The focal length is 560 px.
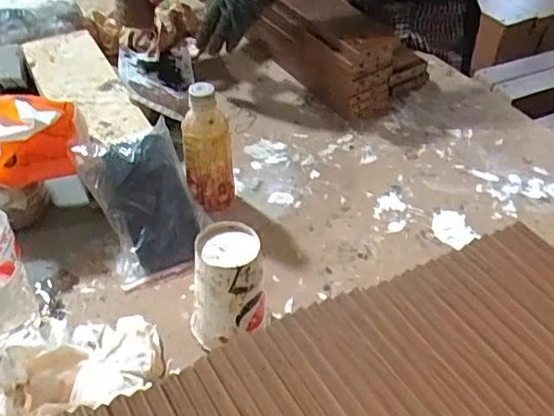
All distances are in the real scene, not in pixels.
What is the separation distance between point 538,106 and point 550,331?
158.7cm

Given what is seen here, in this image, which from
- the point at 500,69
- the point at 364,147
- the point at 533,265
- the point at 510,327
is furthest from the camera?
the point at 500,69

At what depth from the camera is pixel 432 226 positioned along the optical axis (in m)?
0.740

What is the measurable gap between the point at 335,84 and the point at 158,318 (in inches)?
18.04

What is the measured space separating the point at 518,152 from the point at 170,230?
0.531m

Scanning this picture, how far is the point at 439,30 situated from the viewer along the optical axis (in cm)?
102.3

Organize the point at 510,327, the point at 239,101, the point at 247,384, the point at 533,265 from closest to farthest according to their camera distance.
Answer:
1. the point at 247,384
2. the point at 510,327
3. the point at 533,265
4. the point at 239,101

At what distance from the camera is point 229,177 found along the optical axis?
71.3cm

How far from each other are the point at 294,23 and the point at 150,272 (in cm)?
49.7

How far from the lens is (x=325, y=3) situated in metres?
0.862

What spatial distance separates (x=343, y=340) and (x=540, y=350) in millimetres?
169

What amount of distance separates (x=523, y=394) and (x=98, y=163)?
1.659 ft

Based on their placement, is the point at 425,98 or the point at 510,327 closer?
the point at 510,327

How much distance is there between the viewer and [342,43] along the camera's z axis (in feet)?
2.735

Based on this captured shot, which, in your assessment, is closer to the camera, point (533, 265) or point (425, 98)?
point (533, 265)

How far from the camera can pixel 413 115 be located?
2.985ft

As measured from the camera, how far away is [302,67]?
90.9 cm

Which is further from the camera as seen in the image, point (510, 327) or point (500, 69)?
point (500, 69)

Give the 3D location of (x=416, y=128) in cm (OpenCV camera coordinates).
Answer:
(22.0, -12.6, 88.9)

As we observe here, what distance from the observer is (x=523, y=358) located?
477 millimetres

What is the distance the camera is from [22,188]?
687 millimetres

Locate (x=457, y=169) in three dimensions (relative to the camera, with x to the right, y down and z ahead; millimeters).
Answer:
(265, -57, 825)

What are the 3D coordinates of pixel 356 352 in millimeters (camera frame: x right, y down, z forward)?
(66, 122, 473)
